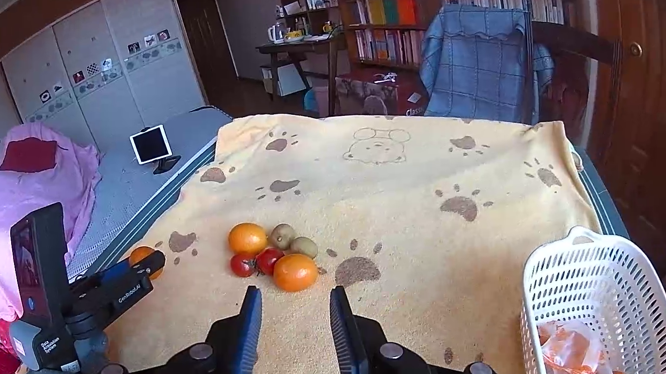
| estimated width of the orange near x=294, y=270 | 0.04 meters |
